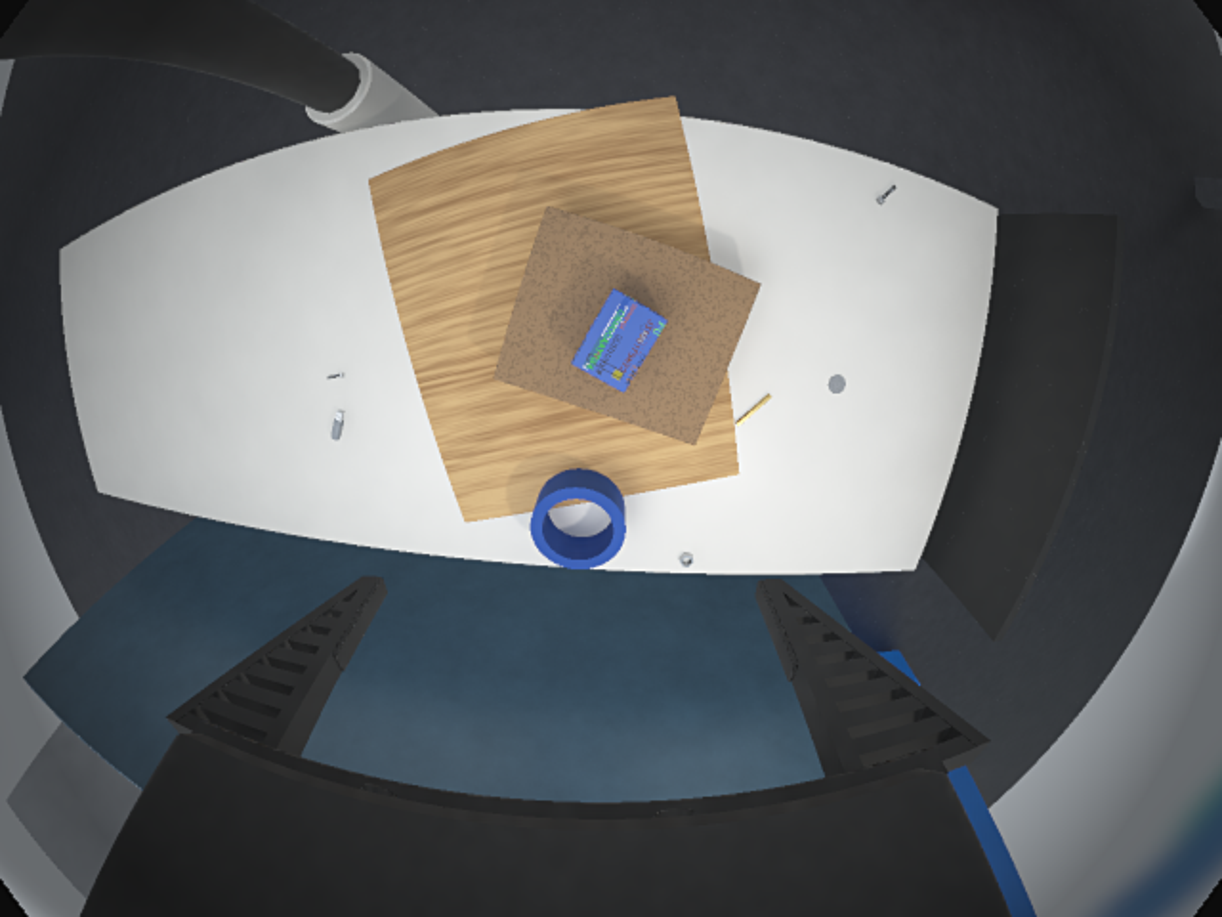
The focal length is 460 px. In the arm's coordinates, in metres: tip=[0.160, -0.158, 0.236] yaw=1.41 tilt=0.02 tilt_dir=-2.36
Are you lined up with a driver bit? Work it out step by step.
Driver bit: at (753, 409)
Going straight down, the gripper lands at: (600, 359)
Offset right in the picture: about 0.159 m
Offset up in the picture: about -0.067 m
Picture right, in the arm's axes = (cos(yaw), sin(yaw)) = (cos(1.41), sin(1.41)) = (0.160, 0.987)
Picture up, in the arm's axes = (-sin(yaw), cos(yaw)) = (-0.987, 0.160)
Move = offset right * picture right + offset up * picture up = 0.159 * (0.160, 0.987) + (-0.067) * (-0.987, 0.160) = (0.092, 0.146) m
Goal = tip + move = (0.160, -0.158) + (0.092, 0.146) = (0.252, -0.012) m
Distance to move = sqrt(0.092^2 + 0.146^2) = 0.173 m
Lined up (within 0.02 m)? 0.173 >= 0.02, so no
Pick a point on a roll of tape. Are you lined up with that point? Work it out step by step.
Roll of tape: at (571, 545)
Going straight down, the gripper lands at: (600, 359)
Offset right in the picture: about -0.039 m
Offset up in the picture: about -0.223 m
Picture right, in the arm's axes = (cos(yaw), sin(yaw)) = (cos(1.41), sin(1.41)) = (0.160, 0.987)
Picture up, in the arm's axes = (-sin(yaw), cos(yaw)) = (-0.987, 0.160)
Move = offset right * picture right + offset up * picture up = -0.039 * (0.160, 0.987) + (-0.223) * (-0.987, 0.160) = (0.214, -0.074) m
Goal = tip + move = (0.160, -0.158) + (0.214, -0.074) = (0.374, -0.232) m
Distance to move = sqrt(0.214^2 + (-0.074)^2) = 0.226 m
Lined up (within 0.02 m)? 0.226 >= 0.02, so no
